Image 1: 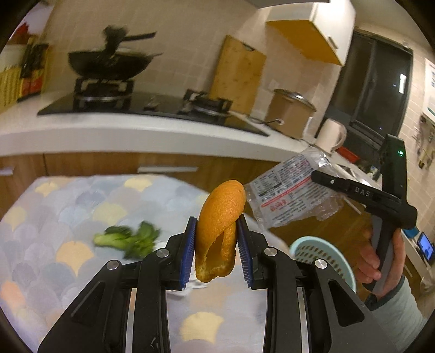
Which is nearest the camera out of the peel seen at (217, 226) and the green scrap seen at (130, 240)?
the peel
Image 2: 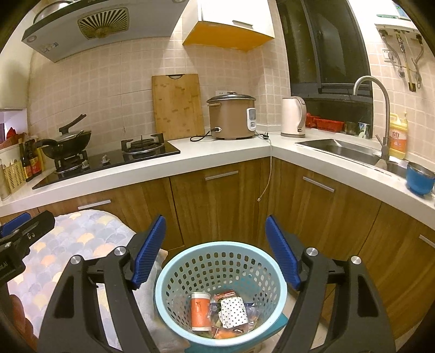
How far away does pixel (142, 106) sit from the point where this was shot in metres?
about 0.927 m
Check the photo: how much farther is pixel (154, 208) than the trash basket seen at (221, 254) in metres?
about 0.175 m
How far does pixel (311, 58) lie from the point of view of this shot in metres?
about 0.905 m
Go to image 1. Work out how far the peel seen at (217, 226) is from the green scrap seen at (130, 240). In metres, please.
about 0.152 m
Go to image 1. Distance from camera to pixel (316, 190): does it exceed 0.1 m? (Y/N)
Y
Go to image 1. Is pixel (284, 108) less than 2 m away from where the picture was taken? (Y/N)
Y
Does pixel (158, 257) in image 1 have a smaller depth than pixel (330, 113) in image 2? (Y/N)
Y
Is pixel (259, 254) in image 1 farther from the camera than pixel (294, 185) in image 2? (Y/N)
N
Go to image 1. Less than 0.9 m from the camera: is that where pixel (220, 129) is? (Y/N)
Y
